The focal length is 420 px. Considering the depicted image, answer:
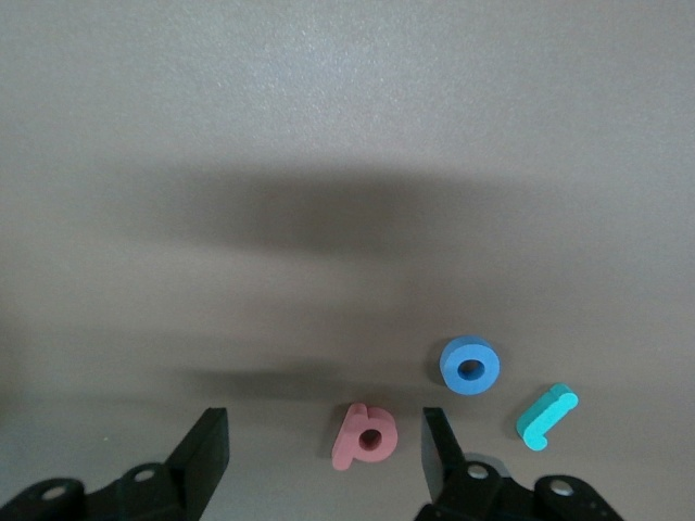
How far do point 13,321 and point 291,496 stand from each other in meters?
0.147

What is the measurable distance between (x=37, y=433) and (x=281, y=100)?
0.607 ft

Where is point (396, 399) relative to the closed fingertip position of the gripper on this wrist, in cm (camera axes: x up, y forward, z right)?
(0.1, 2.7, 3.1)

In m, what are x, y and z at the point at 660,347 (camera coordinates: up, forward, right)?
(-0.037, 0.188, 0.140)

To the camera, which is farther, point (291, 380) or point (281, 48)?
point (291, 380)

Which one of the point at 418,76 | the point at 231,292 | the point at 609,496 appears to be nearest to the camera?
the point at 418,76

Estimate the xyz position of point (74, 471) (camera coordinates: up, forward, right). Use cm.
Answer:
(-9.8, 19.8, -13.1)

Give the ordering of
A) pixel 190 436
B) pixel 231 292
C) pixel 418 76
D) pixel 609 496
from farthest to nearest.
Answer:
pixel 609 496 > pixel 231 292 > pixel 418 76 > pixel 190 436

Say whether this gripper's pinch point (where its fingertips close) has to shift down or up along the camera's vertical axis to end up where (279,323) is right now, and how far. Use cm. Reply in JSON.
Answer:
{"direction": "up", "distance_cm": 3.7}

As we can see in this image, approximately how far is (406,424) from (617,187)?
0.136 meters

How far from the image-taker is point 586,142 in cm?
16.1

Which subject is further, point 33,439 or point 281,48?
point 33,439

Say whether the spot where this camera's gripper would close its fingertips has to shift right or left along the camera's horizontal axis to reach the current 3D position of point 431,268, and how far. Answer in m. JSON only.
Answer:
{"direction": "right", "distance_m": 0.044}

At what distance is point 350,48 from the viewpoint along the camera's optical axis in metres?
0.149

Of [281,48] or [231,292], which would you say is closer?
[281,48]

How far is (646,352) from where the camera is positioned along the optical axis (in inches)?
7.42

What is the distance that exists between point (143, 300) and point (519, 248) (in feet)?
0.514

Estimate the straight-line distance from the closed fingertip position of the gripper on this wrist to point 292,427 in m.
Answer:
0.036

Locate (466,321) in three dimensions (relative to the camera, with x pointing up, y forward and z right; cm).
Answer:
(-2.4, 18.1, 5.0)

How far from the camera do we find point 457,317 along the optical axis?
18.0 centimetres

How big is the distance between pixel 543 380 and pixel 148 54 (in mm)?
208

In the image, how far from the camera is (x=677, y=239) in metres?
0.173

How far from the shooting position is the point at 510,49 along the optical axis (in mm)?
150

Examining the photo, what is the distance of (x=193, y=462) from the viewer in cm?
12.1

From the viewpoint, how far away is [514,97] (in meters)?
0.155

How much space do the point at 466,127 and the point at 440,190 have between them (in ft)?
0.082

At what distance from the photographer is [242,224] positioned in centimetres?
16.6
